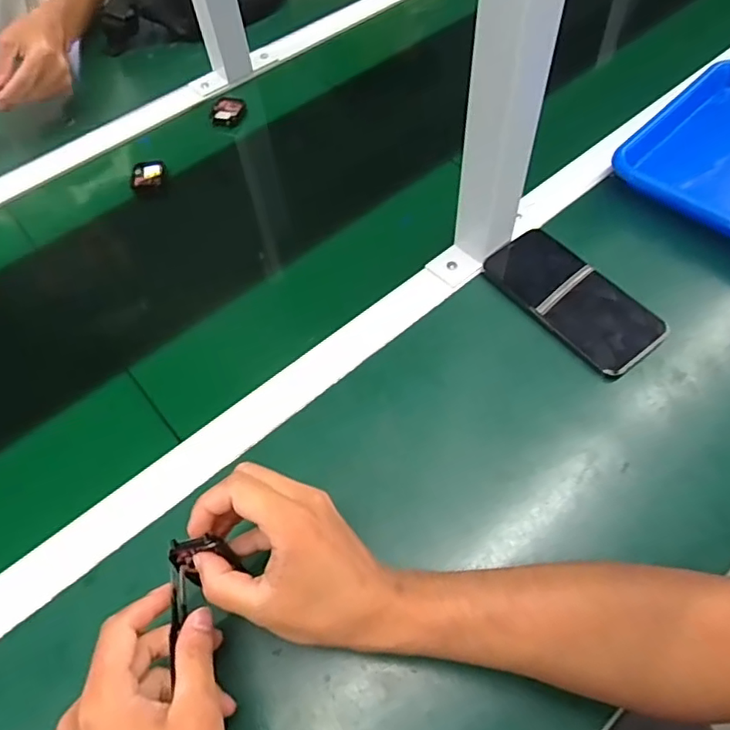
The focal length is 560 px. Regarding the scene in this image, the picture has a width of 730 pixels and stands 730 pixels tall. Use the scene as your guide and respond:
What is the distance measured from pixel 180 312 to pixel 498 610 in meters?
0.865

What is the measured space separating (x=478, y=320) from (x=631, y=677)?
28.9 cm

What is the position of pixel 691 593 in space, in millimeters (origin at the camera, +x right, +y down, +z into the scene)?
(183, 128, 315)

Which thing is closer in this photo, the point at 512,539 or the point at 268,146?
the point at 512,539

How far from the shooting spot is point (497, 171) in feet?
1.464

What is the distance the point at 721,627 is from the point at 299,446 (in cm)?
28.9

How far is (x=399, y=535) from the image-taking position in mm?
404

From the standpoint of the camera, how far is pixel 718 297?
51.0cm

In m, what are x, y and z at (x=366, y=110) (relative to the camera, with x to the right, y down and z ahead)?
(0.002, -0.319, 0.702)

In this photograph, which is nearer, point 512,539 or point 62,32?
point 512,539

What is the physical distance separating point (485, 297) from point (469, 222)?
0.069 m

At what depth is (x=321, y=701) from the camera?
1.157ft

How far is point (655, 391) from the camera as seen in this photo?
0.447m

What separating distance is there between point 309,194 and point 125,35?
32.0 centimetres

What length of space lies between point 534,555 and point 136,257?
2.757 ft

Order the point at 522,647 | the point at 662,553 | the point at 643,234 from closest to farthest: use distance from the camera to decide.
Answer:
1. the point at 522,647
2. the point at 662,553
3. the point at 643,234

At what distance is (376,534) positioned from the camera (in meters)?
0.404

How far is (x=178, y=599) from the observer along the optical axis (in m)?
0.334

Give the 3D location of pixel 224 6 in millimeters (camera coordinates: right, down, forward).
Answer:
(-161, -413, 645)

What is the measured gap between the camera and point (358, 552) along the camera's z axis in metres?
0.329

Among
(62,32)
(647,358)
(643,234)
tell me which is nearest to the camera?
(647,358)

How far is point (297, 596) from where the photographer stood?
0.998 ft

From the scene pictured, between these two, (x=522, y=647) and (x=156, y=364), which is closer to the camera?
(x=522, y=647)
